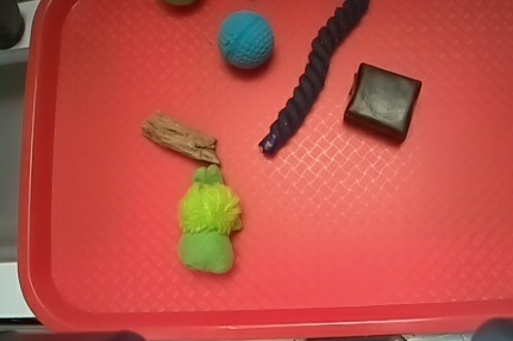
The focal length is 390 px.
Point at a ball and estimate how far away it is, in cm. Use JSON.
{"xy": [246, 39], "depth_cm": 26.8}
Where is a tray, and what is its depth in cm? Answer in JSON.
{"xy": [512, 279], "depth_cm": 27.8}
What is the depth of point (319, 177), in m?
0.291
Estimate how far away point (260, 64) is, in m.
0.287
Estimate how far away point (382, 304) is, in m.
0.280
